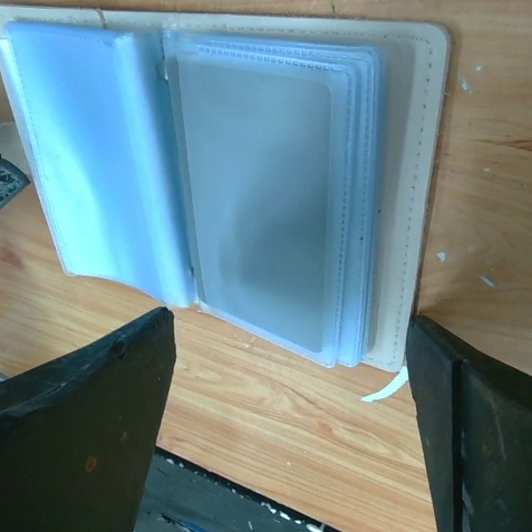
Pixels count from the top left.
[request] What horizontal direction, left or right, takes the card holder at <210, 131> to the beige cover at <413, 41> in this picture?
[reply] right
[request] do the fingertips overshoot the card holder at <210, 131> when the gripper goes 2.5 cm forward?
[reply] no
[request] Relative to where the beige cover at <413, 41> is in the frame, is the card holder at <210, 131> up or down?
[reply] down
